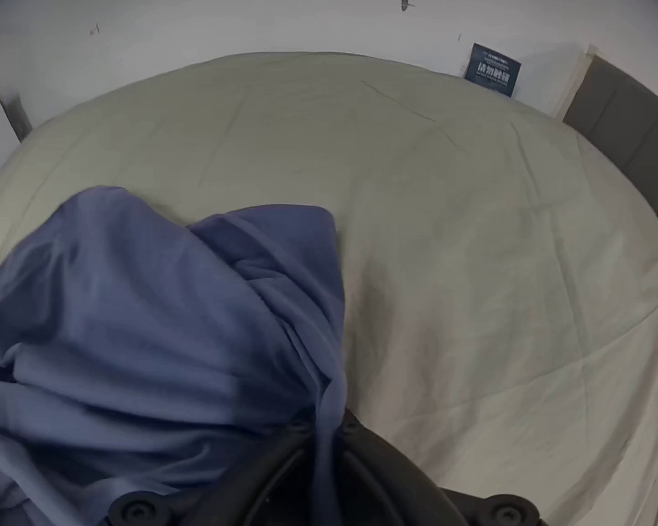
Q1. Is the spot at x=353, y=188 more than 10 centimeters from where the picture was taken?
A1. yep

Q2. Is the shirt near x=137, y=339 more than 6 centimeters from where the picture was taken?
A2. yep

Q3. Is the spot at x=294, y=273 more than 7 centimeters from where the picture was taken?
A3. yep

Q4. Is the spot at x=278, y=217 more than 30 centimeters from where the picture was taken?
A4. nope

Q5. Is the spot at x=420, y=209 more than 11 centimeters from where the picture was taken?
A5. yep

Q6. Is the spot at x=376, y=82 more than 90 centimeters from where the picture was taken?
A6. nope

